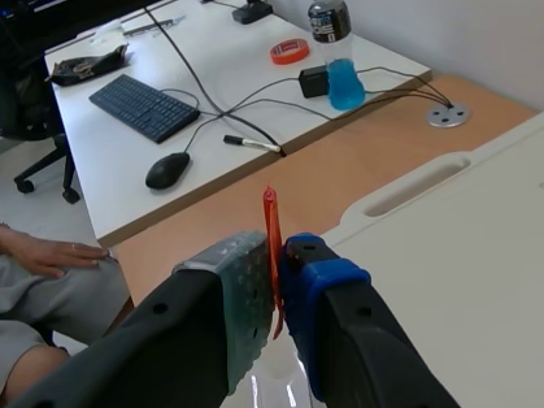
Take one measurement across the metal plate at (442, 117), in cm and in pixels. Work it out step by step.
Real size: about 7.0 cm
Edge pixels: (427, 115), (469, 115)
Size in the image = 469 - 427 = 42 px
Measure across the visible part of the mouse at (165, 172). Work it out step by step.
Real size: about 9.6 cm
Edge pixels: (150, 188), (186, 152)
Size in the image = sqrt((186 - 150)^2 + (188 - 152)^2) = 51 px
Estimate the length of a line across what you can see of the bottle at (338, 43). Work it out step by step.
Real size: about 5.8 cm
Edge pixels: (319, 48), (352, 41)
Size in the image = sqrt((352 - 319)^2 + (48 - 41)^2) = 34 px
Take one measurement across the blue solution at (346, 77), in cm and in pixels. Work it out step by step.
Real size: about 8.9 cm
Edge pixels: (345, 58), (348, 109)
Size in the image = sqrt((348 - 345)^2 + (109 - 58)^2) = 51 px
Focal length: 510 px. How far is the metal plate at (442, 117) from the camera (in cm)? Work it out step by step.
Depth = focal length * real size / size in the image = 510 * 7.0 / 42 = 85.0 cm
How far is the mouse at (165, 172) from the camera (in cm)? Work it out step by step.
Depth = focal length * real size / size in the image = 510 * 9.6 / 51 = 96.0 cm
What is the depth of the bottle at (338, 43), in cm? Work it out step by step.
Depth = focal length * real size / size in the image = 510 * 5.8 / 34 = 87.0 cm
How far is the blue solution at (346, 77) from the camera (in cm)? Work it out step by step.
Depth = focal length * real size / size in the image = 510 * 8.9 / 51 = 89.0 cm
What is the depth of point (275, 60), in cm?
115.3
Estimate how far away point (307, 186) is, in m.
0.819
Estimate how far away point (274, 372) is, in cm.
32.7
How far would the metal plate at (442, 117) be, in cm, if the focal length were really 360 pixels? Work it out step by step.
Depth = focal length * real size / size in the image = 360 * 7.0 / 42 = 60.0 cm
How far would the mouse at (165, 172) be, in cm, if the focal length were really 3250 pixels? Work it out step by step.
Depth = focal length * real size / size in the image = 3250 * 9.6 / 51 = 611.8 cm
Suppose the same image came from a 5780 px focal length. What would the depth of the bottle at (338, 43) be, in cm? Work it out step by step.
Depth = focal length * real size / size in the image = 5780 * 5.8 / 34 = 986.0 cm
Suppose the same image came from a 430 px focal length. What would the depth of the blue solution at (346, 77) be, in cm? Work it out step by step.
Depth = focal length * real size / size in the image = 430 * 8.9 / 51 = 75.0 cm
